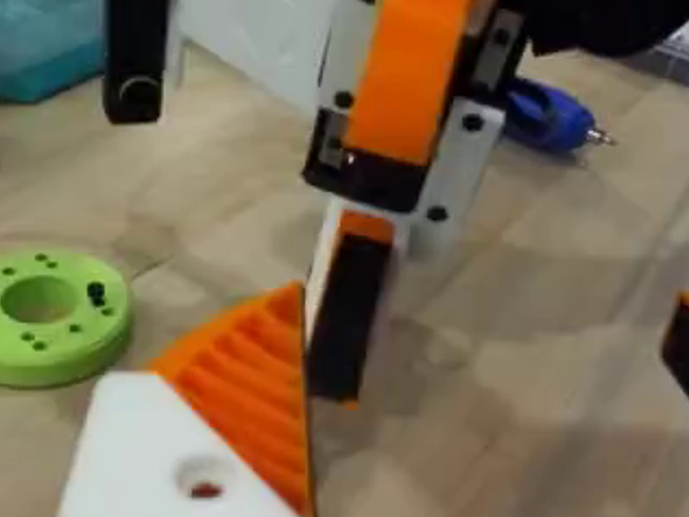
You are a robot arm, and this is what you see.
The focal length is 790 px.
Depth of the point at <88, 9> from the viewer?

62.1 cm

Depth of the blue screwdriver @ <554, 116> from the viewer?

61.5 cm

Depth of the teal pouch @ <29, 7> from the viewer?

57.5 cm

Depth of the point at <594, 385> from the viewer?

42.8 cm

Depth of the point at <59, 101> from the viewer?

59.7 cm

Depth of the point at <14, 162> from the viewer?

52.0 cm

